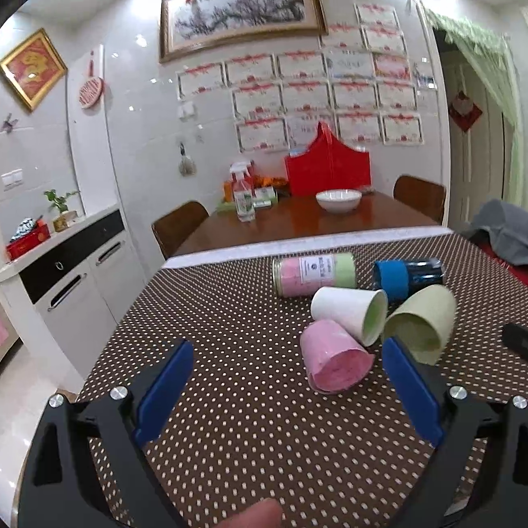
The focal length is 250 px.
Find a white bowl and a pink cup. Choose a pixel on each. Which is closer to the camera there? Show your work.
White bowl: pixel (342, 200), depth ~ 80.6 cm
Pink cup: pixel (335, 360), depth ~ 23.5 cm
Comparison: 23.5 < 80.6
Answer: pink cup
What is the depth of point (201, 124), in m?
1.153
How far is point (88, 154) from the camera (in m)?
1.112
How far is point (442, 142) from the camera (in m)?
1.213
